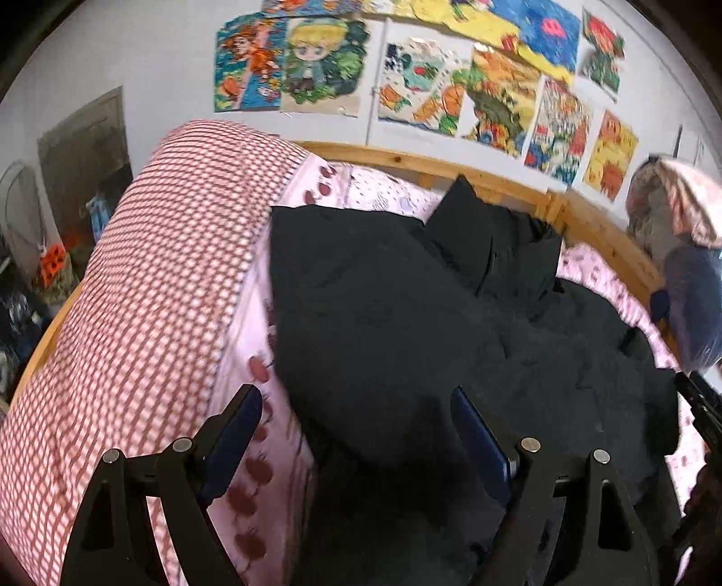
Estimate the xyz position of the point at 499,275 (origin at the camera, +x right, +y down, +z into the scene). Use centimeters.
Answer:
(16.7, -4.0, 29.6)

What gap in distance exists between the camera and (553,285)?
1.027 feet

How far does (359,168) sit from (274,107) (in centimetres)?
61.8

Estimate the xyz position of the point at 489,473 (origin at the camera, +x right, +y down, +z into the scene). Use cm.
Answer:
(4.4, 5.5, 7.3)

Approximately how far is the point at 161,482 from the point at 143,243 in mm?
211

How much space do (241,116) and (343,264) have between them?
2.713 feet

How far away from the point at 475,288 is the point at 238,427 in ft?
0.910

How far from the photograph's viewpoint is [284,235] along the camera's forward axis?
223 millimetres

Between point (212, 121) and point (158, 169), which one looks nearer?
point (158, 169)

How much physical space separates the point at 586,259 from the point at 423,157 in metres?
0.563

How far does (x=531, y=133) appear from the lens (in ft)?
2.131

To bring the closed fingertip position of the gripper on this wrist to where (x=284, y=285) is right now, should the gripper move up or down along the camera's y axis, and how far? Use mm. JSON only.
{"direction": "up", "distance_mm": 53}

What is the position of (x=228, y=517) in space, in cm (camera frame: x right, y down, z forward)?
(-7.2, 11.6, 11.0)

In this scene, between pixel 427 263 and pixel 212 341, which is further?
pixel 427 263

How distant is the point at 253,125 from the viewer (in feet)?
2.315

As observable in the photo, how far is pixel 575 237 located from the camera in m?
0.692

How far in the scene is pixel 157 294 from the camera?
0.166 meters

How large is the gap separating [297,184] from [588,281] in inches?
19.84

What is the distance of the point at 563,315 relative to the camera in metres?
0.270

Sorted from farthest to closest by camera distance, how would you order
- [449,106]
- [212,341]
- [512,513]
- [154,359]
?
[449,106] → [212,341] → [154,359] → [512,513]

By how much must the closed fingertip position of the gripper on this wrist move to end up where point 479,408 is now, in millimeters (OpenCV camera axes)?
(47, 4, -35)

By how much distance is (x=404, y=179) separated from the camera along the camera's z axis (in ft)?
2.607

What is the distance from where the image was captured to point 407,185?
350mm

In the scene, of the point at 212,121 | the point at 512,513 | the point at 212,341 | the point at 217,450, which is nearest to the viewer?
the point at 512,513

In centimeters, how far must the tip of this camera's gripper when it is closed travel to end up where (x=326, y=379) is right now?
4.7

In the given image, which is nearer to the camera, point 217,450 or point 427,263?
point 217,450

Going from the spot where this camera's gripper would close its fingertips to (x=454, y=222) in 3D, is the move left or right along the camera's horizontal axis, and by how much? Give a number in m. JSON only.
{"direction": "right", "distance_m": 0.105}
